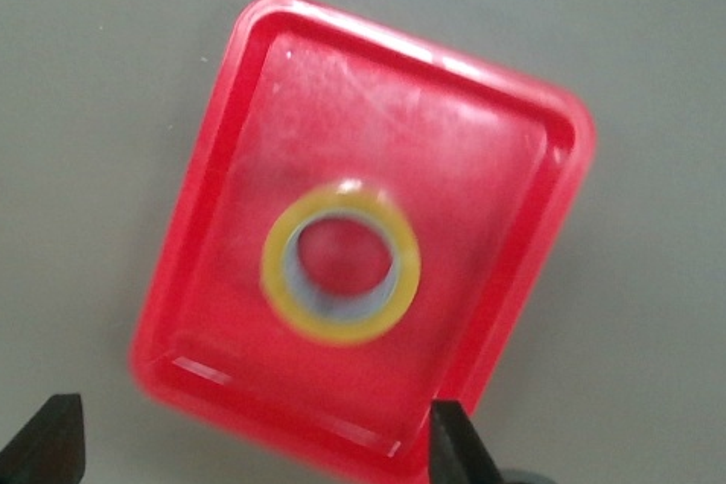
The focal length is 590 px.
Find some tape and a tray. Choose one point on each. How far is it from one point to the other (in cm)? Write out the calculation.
Tape: at (283, 279), depth ≈ 45.6 cm
Tray: at (267, 122), depth ≈ 45.3 cm
Gap in the image plane ≈ 12.1 cm
Depth gap = 45.6 - 45.3 = 0.3 cm
Total distance = sqrt(gap in the image plane^2 + depth gap^2) = sqrt(12.1^2 + 0.3^2) = 12.1 cm
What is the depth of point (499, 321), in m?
0.429
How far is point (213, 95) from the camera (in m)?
0.427
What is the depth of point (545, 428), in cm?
46.0
